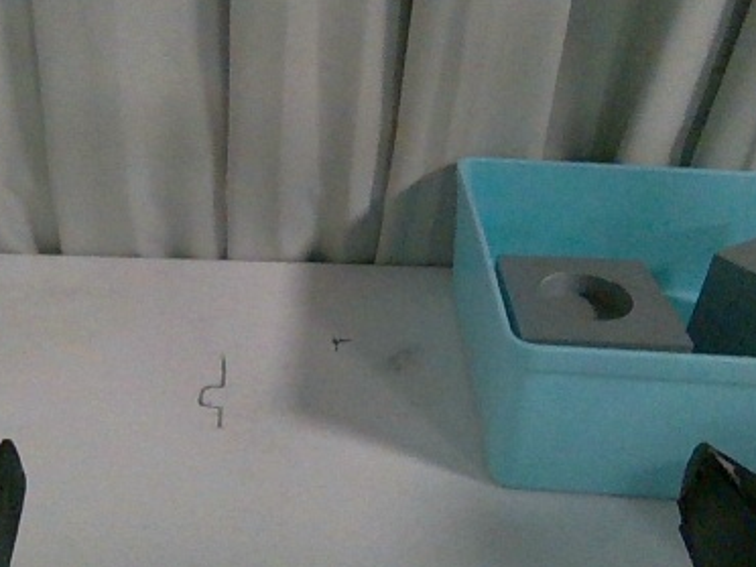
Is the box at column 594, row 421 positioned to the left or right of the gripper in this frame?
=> right
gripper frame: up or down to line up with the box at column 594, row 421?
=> down
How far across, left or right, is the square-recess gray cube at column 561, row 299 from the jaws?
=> 17.0 centimetres to the right
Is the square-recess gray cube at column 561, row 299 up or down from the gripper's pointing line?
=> down
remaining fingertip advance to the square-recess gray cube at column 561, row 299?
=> 33.4 centimetres
